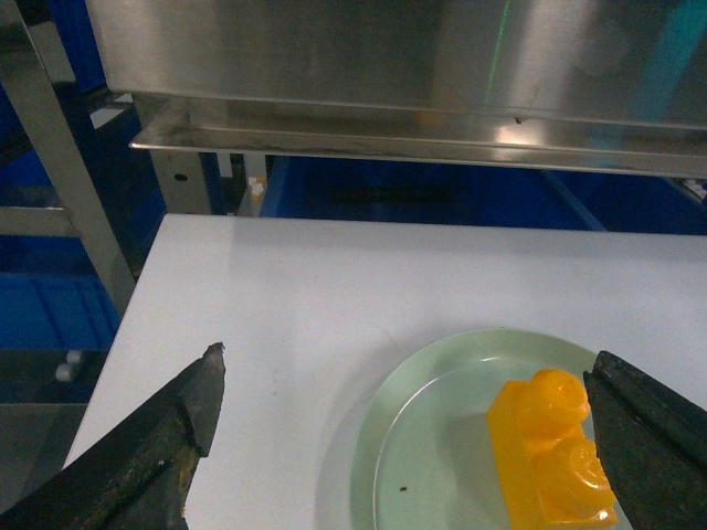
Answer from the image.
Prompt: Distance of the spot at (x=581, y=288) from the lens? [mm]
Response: Estimated at 319mm.

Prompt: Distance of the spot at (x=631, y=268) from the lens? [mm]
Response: Estimated at 341mm.

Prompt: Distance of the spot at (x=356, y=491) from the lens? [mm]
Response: Estimated at 198mm.

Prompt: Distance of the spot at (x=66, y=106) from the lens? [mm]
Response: Estimated at 354mm.

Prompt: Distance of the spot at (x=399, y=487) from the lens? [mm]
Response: Estimated at 206mm.

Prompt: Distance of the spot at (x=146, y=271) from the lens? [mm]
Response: Estimated at 293mm.

